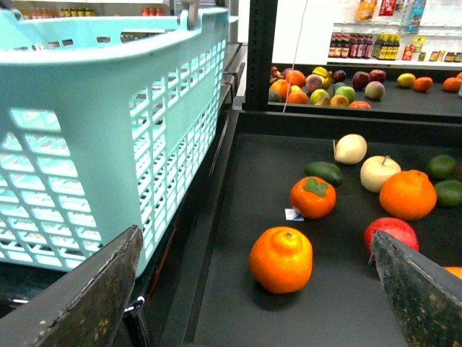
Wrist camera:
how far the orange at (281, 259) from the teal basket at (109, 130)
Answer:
about 31.6 cm
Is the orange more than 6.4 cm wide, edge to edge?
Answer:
yep
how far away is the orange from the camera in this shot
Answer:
about 40.6 cm
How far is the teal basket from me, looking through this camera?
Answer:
about 16.1 cm
